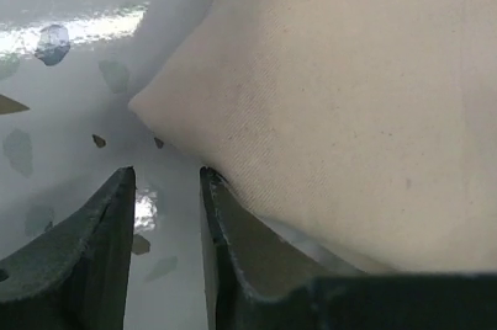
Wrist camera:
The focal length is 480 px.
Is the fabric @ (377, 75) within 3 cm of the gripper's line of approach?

no

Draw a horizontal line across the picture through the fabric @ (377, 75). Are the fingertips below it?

Yes.

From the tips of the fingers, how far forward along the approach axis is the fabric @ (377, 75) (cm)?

Something like 2.5 cm.

